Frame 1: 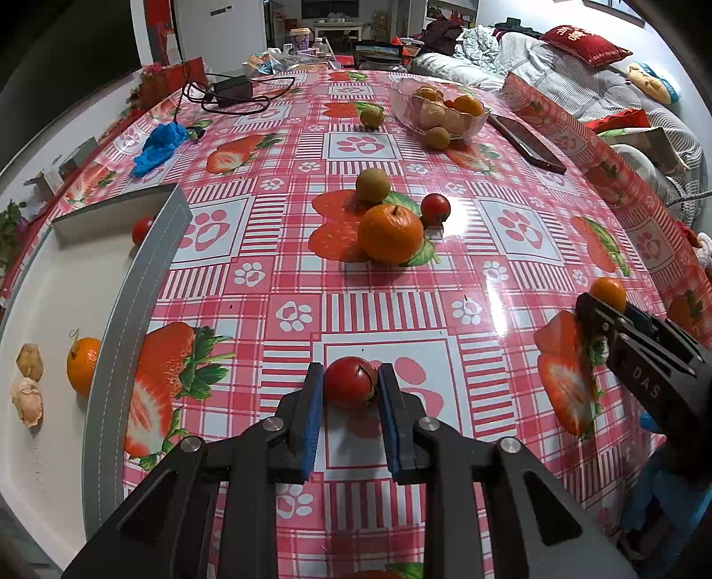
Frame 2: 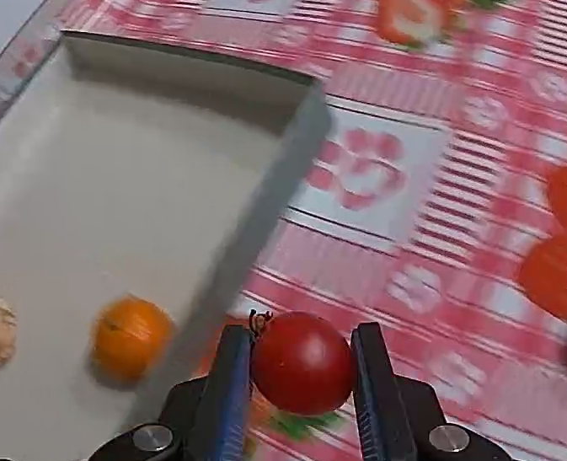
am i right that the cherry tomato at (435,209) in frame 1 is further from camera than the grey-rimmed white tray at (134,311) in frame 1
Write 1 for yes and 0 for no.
1
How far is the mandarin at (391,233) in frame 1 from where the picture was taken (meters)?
0.143
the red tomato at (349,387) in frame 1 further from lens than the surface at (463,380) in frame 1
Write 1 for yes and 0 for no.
0
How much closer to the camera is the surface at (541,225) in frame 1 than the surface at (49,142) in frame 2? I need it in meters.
0.122
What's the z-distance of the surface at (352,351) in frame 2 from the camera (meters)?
0.114
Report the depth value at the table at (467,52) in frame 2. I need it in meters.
0.251
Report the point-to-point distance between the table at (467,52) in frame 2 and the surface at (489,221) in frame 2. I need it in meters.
0.100
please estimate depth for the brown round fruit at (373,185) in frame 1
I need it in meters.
0.179
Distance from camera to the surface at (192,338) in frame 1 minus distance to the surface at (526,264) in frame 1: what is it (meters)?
-0.033
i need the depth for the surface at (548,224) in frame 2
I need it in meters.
0.199
